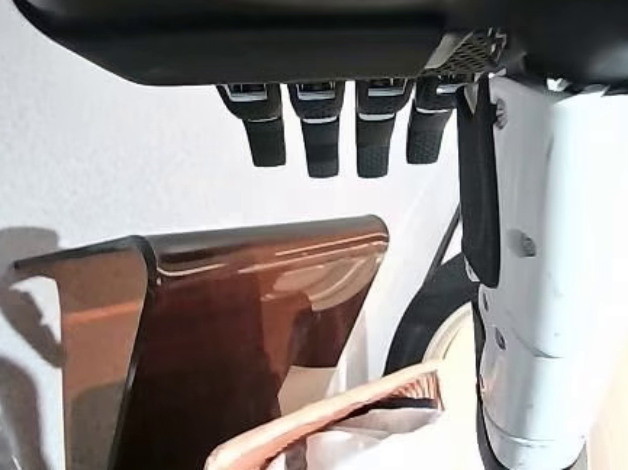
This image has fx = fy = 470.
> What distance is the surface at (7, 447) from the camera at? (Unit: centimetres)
51 cm
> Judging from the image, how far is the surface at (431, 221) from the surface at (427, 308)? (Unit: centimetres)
64 cm
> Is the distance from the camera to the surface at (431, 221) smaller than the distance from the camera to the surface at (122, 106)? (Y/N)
N
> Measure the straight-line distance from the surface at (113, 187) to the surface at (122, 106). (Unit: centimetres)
13 cm
